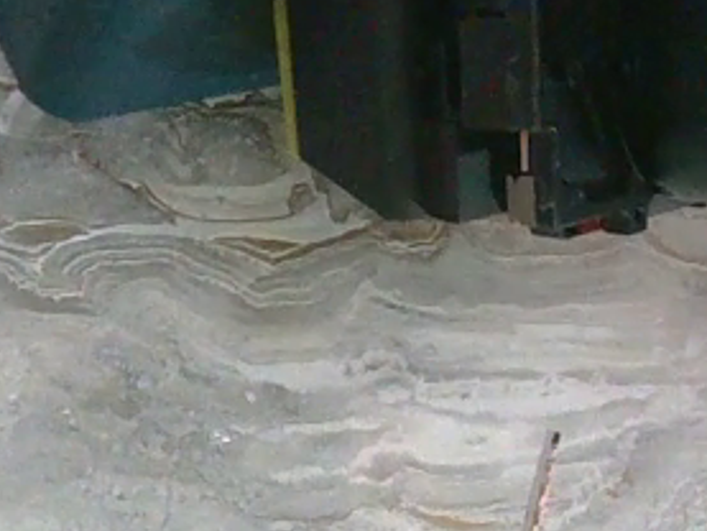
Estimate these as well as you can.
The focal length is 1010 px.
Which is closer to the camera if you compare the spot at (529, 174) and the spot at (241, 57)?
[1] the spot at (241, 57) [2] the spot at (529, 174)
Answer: 2
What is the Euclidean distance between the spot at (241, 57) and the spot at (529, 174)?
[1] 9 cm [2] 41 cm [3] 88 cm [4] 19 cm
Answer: 1
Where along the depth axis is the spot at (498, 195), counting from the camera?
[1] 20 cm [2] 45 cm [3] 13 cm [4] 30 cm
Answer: 1
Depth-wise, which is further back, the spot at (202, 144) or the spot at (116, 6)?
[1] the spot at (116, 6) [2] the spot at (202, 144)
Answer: 2
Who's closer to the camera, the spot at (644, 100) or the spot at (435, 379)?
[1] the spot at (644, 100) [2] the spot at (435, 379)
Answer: 1
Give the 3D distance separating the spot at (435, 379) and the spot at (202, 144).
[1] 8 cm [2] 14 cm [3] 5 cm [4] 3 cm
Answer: 1
